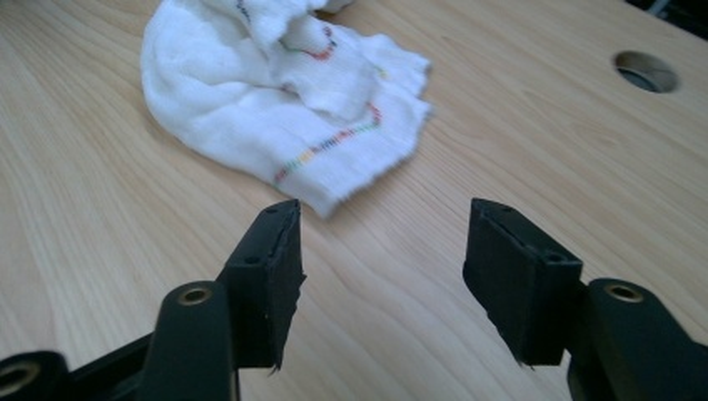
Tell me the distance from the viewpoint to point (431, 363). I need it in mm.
About 156 millimetres.
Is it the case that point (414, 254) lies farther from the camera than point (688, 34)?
Nope.
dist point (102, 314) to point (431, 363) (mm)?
About 142 millimetres.
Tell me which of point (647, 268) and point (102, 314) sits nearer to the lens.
Point (102, 314).
